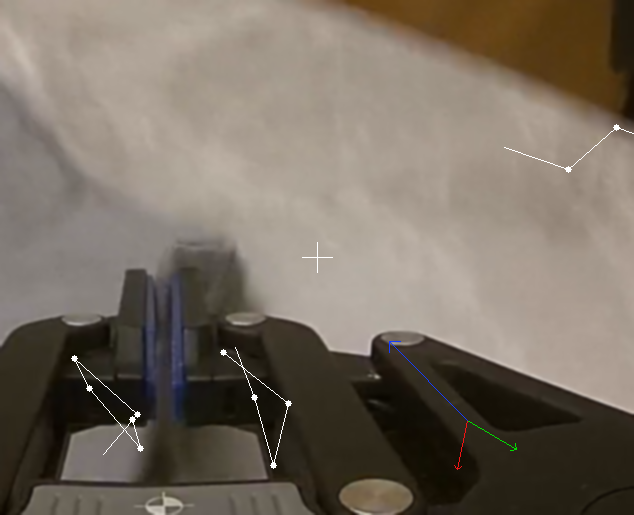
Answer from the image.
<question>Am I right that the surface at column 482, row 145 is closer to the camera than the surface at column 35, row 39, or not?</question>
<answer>Yes</answer>
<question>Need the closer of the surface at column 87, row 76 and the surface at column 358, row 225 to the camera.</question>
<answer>The surface at column 358, row 225, it seems.</answer>
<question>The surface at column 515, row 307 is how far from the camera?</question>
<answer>Around 20.8 centimetres.</answer>
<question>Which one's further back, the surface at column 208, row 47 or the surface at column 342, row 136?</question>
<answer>My answer is the surface at column 208, row 47.</answer>
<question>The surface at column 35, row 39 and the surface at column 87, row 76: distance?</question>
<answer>~6.1 centimetres</answer>
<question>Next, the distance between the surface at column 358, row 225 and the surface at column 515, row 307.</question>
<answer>Straight line: 6.0 centimetres.</answer>
